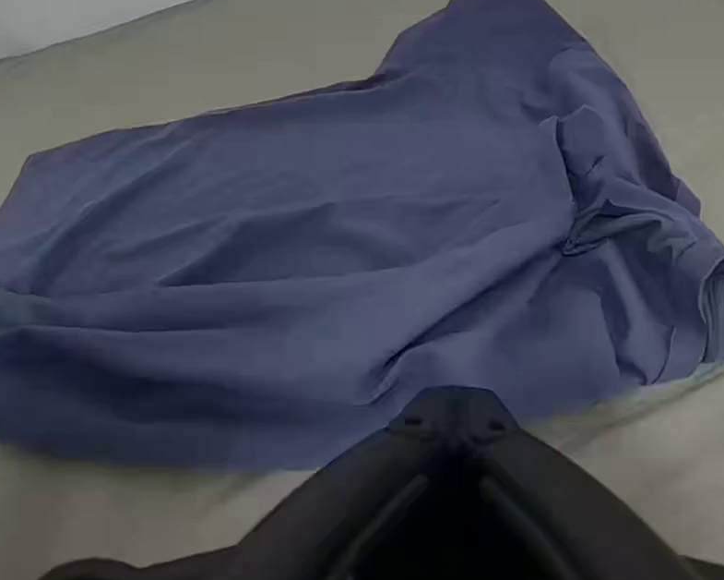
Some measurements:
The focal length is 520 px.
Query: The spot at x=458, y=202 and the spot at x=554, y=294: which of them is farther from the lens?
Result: spot at x=458, y=202
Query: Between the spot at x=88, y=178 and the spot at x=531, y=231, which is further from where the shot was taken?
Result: spot at x=88, y=178
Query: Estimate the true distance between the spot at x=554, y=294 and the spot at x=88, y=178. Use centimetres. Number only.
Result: 44.0
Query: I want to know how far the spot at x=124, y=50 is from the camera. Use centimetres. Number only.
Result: 81.4
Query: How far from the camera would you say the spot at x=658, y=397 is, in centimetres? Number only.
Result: 21.4
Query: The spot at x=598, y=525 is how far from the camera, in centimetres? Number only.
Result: 6.6
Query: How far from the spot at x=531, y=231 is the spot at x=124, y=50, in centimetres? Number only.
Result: 84.1
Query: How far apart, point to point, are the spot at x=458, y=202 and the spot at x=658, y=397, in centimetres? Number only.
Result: 17.2
